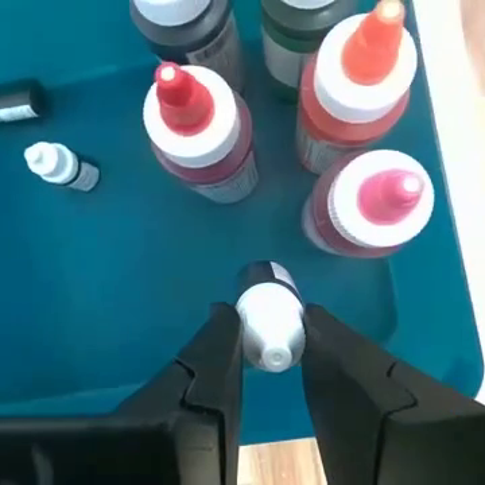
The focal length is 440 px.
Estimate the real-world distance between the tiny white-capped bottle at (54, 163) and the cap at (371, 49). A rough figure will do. Approximately 14 cm.
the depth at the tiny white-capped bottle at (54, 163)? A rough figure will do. Somewhere near 19 cm.
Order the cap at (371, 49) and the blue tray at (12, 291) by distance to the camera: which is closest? The cap sits closer.
